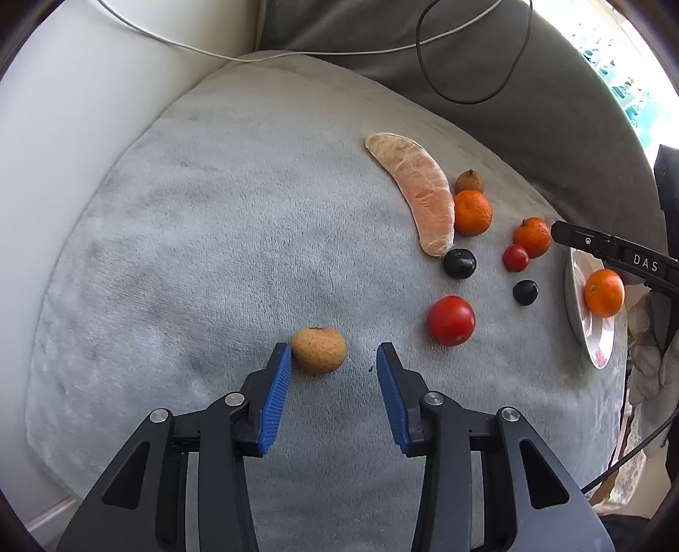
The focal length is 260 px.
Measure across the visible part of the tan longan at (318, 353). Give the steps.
True size ≈ 2.4 cm
Edge pixels: (316, 326), (321, 373)
Apparent size = √((321 - 316)² + (373 - 326)²) = 47 px
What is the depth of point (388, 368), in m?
0.098
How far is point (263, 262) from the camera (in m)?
0.145
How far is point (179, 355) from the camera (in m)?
0.119
